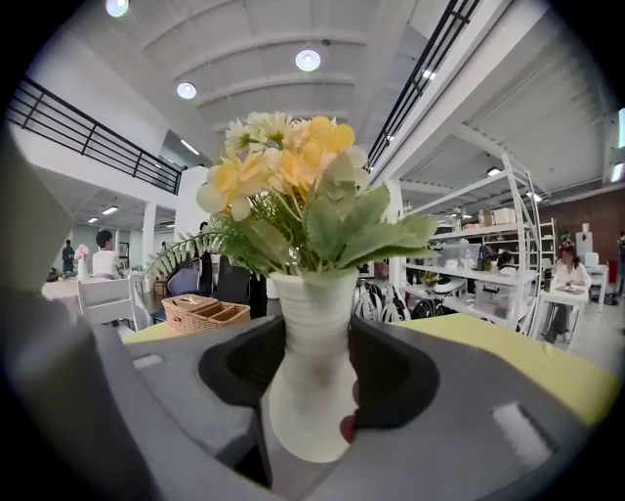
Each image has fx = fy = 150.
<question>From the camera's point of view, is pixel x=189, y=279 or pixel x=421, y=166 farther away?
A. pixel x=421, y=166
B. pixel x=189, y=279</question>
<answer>A</answer>
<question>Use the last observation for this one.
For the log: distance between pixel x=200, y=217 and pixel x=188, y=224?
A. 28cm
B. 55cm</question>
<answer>B</answer>
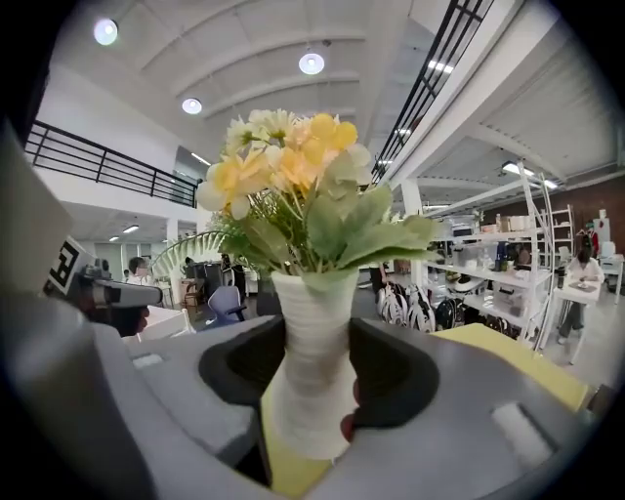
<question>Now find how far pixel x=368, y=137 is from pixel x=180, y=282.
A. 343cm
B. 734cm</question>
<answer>B</answer>
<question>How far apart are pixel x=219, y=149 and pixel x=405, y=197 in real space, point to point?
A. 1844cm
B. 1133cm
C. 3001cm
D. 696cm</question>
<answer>D</answer>
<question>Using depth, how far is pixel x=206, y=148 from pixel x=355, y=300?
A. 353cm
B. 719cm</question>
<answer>B</answer>
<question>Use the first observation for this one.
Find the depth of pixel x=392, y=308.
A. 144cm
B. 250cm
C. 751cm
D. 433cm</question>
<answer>A</answer>
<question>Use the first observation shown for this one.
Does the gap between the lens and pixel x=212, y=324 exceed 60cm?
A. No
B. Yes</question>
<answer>A</answer>
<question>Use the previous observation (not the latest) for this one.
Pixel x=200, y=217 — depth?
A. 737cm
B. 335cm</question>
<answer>B</answer>
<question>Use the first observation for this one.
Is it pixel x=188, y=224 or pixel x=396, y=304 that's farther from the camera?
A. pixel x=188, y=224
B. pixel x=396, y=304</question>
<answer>A</answer>
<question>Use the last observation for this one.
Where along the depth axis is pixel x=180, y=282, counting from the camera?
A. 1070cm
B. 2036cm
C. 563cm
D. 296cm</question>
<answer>D</answer>
